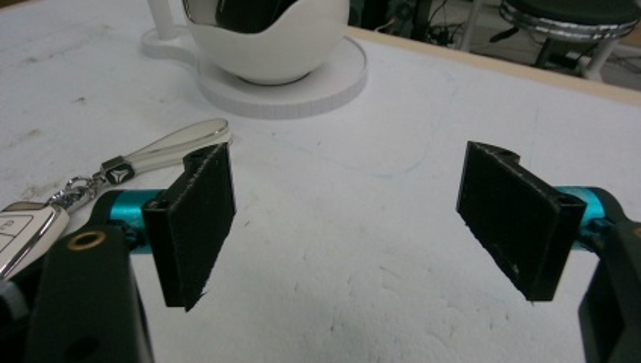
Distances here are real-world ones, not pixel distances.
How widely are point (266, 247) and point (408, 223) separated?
3.43 inches

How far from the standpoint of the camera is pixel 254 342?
0.154 meters

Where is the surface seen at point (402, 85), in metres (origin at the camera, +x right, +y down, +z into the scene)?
(0.079, -0.092, 0.315)

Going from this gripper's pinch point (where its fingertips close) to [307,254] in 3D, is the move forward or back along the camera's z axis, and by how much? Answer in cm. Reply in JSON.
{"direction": "forward", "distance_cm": 7.4}

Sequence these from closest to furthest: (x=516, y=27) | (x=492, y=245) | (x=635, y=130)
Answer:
(x=492, y=245) → (x=635, y=130) → (x=516, y=27)

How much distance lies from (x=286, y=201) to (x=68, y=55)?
33.4cm

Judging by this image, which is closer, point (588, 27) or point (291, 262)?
point (291, 262)

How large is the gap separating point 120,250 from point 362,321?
12.6 centimetres

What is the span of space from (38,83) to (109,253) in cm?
36.4

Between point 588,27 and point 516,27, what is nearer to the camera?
point 588,27

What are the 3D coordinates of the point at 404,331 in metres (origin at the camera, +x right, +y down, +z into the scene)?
(0.041, 0.073, 0.158)

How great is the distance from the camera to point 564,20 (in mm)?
798

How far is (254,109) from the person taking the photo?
0.897 feet

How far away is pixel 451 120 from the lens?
0.277 metres

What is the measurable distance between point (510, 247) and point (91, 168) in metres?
0.262

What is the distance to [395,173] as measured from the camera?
9.14 inches

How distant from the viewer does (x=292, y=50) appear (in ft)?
0.802

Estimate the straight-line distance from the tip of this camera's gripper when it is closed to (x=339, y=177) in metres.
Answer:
0.117

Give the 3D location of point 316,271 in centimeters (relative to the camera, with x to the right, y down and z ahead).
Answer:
(-0.2, 4.9, 18.0)

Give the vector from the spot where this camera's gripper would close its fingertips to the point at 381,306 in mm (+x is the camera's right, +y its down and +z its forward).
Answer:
(22, 57, 54)

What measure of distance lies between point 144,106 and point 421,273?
10.46 inches

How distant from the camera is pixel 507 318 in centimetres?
16.2

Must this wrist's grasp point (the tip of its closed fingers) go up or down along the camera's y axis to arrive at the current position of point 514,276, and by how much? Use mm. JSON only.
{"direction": "down", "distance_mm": 18}

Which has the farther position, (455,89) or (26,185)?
(455,89)

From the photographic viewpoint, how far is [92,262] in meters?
0.061

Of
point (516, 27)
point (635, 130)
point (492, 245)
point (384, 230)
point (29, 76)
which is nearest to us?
point (492, 245)

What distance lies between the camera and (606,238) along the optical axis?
0.073 meters
